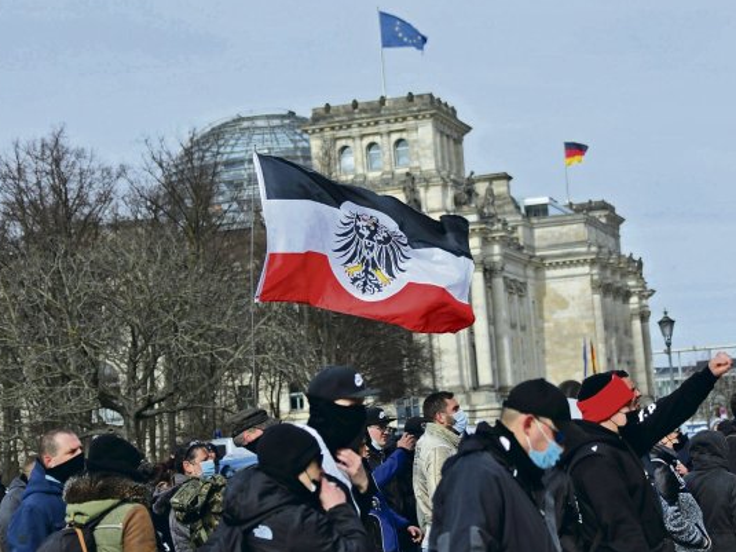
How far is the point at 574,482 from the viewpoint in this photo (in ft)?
29.2

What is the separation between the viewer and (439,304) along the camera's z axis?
14.7 metres

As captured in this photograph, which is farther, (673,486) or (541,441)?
(673,486)

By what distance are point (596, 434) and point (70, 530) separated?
2.75 meters

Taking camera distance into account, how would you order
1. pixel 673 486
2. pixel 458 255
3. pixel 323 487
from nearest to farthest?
1. pixel 323 487
2. pixel 673 486
3. pixel 458 255

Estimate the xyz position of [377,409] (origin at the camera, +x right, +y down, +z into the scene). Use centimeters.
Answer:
(7, 100, 1323)

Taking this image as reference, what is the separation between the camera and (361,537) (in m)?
6.89

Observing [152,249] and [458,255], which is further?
[152,249]

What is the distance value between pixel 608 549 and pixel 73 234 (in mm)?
47176

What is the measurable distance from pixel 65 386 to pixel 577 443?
28735mm

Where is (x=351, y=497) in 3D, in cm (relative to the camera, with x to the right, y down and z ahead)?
(-7, 90, 716)

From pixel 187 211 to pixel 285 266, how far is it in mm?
46419

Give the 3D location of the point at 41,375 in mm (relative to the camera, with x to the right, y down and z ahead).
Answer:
(-6994, 2125, 37722)

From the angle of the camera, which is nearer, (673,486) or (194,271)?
(673,486)

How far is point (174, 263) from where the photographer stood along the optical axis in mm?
42339

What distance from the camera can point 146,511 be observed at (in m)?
8.97

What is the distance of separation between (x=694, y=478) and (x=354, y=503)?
6.28 m

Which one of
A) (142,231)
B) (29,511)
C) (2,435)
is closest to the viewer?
(29,511)

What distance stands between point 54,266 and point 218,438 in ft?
19.1

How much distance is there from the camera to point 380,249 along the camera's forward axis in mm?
14463

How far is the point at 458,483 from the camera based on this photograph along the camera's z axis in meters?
6.90

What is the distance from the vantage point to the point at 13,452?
44.6 metres

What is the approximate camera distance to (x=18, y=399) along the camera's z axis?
38.2 meters
